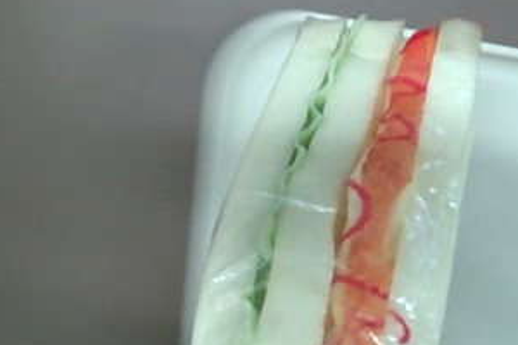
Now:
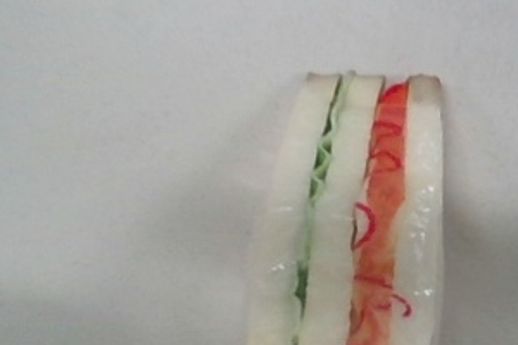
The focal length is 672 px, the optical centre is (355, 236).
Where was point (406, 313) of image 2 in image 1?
moved
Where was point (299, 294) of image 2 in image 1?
moved
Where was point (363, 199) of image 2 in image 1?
moved
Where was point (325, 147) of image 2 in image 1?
moved
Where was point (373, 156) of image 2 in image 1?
moved
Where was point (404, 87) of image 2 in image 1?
moved
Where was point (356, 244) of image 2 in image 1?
moved
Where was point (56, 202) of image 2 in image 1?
hidden
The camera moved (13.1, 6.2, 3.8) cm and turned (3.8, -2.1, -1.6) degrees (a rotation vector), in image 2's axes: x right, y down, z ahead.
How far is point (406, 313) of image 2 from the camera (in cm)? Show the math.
Same point in image 1: it moved, so can't triangulate
Depth ~ 17.2 cm
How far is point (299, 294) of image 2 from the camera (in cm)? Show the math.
Same point in image 1: it moved, so can't triangulate
Depth ~ 17.3 cm
